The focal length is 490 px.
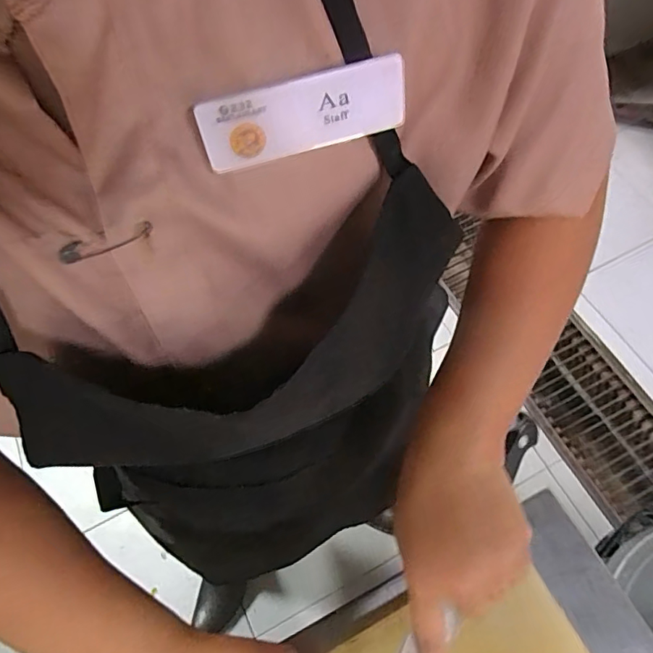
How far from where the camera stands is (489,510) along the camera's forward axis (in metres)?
0.279

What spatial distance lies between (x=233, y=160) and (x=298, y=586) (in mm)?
1200

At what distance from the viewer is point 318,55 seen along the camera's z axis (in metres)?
0.171

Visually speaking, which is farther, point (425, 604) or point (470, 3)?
point (425, 604)

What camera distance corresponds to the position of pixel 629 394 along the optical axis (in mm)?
1398

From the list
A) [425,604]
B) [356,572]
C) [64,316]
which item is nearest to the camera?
[64,316]

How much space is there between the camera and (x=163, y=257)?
194mm

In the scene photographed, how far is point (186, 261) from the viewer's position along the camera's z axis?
198mm

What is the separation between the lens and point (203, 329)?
21.1cm

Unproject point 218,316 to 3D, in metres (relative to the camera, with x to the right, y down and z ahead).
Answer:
(-0.047, -0.005, 0.212)

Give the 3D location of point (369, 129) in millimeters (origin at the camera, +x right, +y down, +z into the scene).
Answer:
(16, -75, 186)

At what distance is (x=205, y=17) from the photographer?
15.7 cm

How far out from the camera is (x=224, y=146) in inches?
6.99

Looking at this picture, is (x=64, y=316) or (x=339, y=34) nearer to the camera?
(x=339, y=34)

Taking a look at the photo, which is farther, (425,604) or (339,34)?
(425,604)

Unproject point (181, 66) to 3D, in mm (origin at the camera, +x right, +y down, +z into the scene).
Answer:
(-49, -89, 167)

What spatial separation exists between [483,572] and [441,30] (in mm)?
266

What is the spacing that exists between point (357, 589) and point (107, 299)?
1.192m

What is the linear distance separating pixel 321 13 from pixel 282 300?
0.117 meters

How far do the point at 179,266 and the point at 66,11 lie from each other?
8.8 centimetres

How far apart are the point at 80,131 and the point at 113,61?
0.084 ft

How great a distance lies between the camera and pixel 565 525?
15.99 inches

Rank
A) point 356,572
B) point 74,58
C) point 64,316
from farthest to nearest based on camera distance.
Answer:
point 356,572
point 64,316
point 74,58
